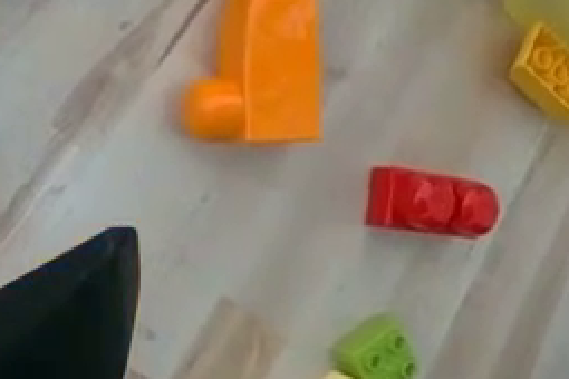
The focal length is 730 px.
The way the orange wedge must go, vertically in the frame, to land at the red block at (431, 201) is down.
Sliding the yellow block at (554, 72) over to the red block at (431, 201) would move it in the image in this vertical direction: down.
Moving the yellow block at (554, 72) over to the orange wedge requires a horizontal shift in the frame to the left.
With the orange wedge as the reference, the red block at (431, 201) lies to the right in the picture.
